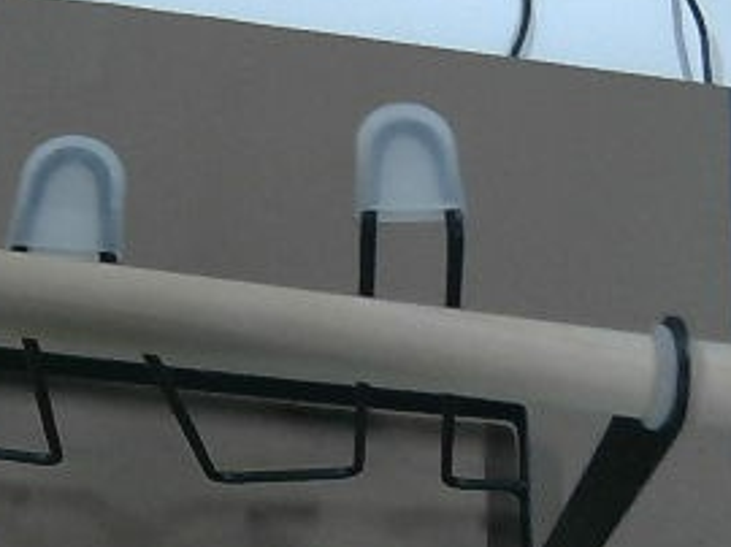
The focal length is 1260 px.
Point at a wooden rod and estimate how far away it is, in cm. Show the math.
Location: (120, 312)
Edges: (69, 347), (80, 264)
Size in pixels = sqrt((80 - 69)**2 + (347 - 264)**2) = 84 px
Actual size ~ 1.4 cm
Depth = focal length * actual size / size in pixels = 1260 * 1.4 / 84 = 21.0 cm
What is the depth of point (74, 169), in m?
0.236
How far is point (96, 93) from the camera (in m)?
0.441
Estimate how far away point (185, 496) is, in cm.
37.5
